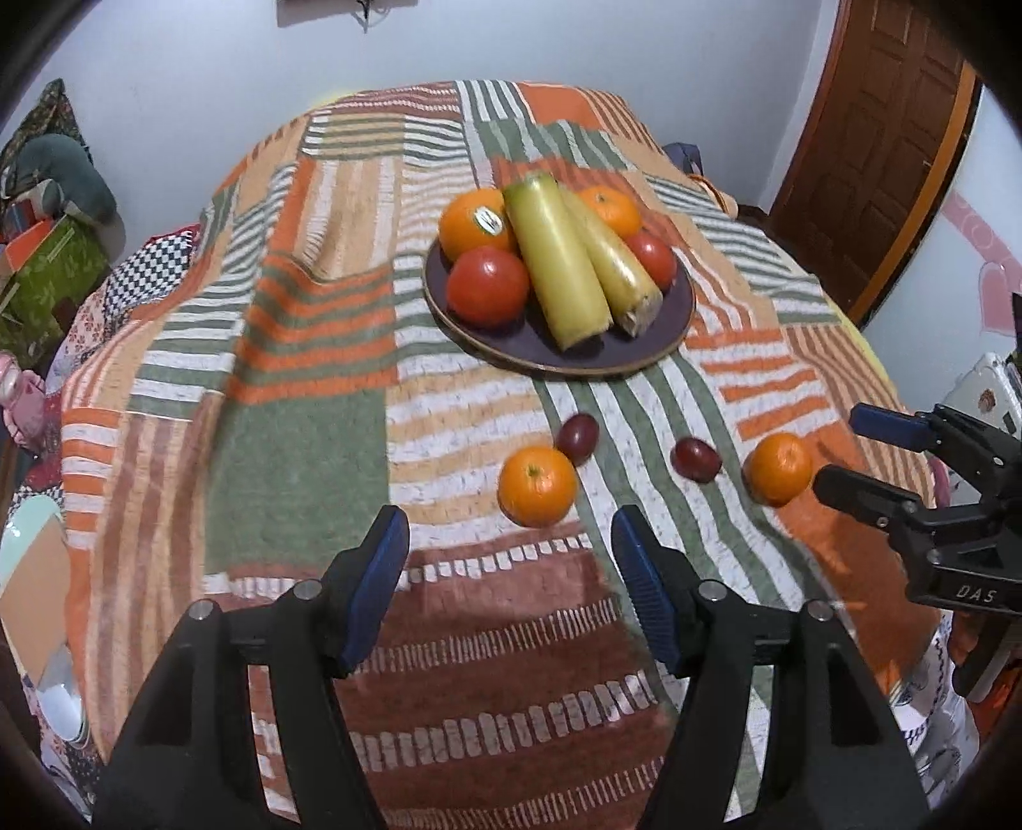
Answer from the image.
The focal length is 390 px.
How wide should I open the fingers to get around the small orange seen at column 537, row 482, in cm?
3.3cm
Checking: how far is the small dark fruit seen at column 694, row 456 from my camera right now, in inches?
7.1in
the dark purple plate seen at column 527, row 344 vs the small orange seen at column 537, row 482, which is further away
the dark purple plate
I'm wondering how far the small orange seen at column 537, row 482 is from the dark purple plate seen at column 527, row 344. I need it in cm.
9.7cm
